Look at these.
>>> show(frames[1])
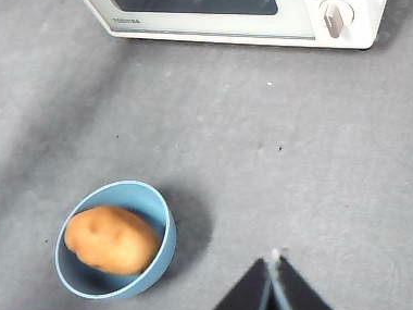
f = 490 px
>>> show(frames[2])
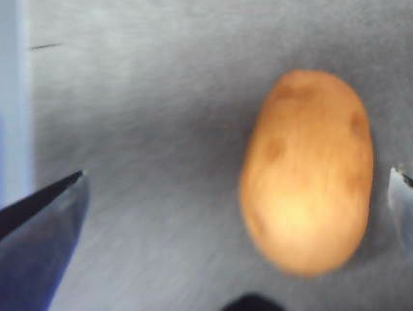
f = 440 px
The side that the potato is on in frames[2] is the right.
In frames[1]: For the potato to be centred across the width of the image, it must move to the right.
